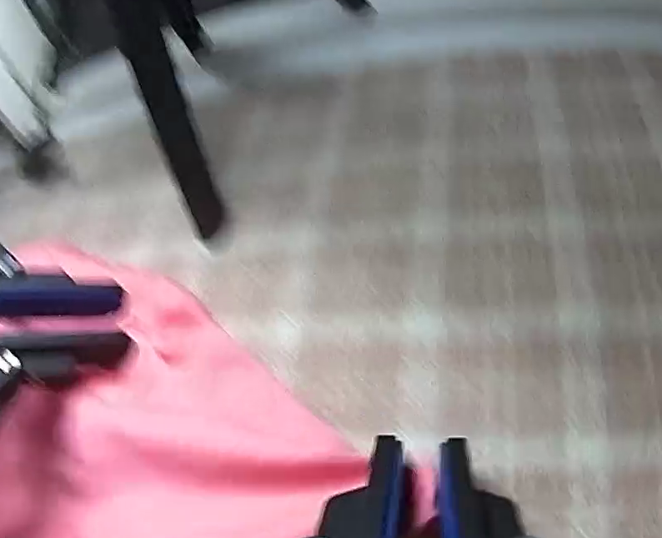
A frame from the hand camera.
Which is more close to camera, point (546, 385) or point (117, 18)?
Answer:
Point (546, 385).
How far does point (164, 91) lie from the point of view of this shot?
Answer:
0.190 metres.
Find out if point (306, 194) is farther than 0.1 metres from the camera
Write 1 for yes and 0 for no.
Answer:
1
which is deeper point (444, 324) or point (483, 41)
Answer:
Point (483, 41).
